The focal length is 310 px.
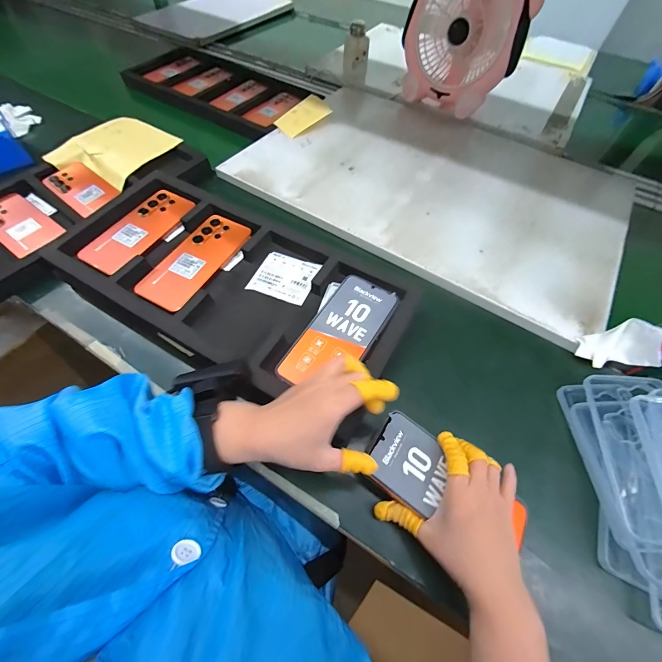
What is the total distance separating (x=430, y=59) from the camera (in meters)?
0.729

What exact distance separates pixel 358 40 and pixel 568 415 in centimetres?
93.3

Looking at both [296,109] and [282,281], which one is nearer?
[282,281]

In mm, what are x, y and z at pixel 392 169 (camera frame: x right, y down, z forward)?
(120, -315, 596)

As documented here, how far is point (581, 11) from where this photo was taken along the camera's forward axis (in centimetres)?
154.1

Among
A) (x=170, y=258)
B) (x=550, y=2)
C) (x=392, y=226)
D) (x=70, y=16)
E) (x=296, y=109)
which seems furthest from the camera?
(x=550, y=2)

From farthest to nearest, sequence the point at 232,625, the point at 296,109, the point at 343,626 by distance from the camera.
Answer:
the point at 296,109
the point at 343,626
the point at 232,625

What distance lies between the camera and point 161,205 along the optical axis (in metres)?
0.491

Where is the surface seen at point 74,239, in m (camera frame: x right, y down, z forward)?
(-0.367, -0.130, 0.439)

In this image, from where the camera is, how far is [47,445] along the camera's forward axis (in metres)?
0.231

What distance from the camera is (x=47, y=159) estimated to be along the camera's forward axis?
0.569 metres

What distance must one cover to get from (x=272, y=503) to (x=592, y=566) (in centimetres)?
37.3

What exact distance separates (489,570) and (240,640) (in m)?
0.194

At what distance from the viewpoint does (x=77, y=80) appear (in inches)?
48.07

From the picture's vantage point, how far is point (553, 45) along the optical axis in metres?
1.089

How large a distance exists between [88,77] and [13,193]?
1.064 metres

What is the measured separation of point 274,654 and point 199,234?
1.539 feet

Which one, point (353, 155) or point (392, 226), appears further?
point (353, 155)

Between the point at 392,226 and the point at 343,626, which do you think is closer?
the point at 343,626

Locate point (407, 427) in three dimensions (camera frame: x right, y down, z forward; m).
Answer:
(0.084, 0.106, 0.336)

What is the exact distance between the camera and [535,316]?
17.05 inches

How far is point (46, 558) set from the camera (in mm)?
165

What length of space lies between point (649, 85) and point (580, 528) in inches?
48.06
